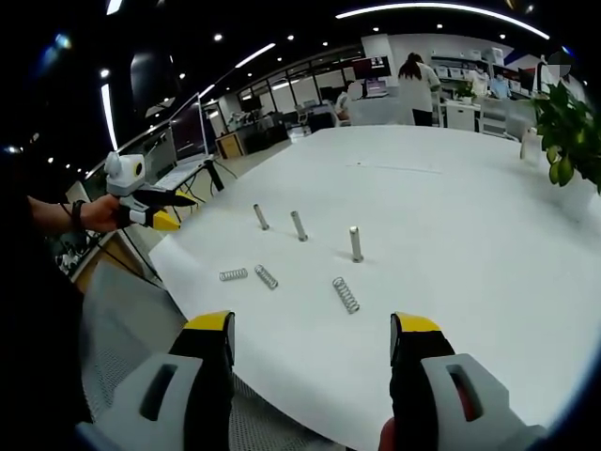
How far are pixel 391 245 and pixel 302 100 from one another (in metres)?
6.020

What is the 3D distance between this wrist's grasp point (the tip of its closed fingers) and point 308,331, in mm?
109

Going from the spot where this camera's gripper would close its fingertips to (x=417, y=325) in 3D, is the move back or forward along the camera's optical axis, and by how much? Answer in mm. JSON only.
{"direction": "back", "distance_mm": 43}

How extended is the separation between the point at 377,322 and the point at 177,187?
619 mm

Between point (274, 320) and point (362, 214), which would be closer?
point (274, 320)

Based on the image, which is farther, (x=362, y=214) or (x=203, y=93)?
(x=203, y=93)

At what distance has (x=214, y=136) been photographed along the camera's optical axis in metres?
4.995

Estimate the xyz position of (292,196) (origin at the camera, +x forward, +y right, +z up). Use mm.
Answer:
(500, -40, 84)

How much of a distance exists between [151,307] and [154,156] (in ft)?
21.034

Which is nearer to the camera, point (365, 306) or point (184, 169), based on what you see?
point (365, 306)

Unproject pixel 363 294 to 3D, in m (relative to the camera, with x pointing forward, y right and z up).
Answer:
(0.237, 0.070, -0.082)

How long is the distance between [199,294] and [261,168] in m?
0.615

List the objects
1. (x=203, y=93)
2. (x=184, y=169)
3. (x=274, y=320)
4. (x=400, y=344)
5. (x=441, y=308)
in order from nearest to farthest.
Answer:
(x=400, y=344)
(x=441, y=308)
(x=274, y=320)
(x=184, y=169)
(x=203, y=93)

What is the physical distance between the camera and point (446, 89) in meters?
2.857

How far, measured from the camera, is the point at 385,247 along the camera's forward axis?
28.7 centimetres

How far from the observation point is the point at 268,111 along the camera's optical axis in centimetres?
516.7

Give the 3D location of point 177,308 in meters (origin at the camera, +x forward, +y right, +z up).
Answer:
(0.328, -0.273, -0.165)

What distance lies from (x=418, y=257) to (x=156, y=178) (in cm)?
658.8

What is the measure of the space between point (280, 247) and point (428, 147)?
0.608 m

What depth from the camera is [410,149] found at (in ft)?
1.898

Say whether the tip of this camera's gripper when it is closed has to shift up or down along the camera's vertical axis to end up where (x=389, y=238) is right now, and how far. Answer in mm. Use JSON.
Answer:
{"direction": "up", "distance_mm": 49}

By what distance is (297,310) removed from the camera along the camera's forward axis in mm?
244

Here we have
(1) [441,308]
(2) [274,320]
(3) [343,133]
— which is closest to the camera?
(1) [441,308]

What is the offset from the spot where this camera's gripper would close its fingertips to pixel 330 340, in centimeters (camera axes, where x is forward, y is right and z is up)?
(7.5, 2.1, -6.4)

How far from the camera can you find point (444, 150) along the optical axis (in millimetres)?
525

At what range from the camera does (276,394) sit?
159 millimetres

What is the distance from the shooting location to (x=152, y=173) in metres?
4.438
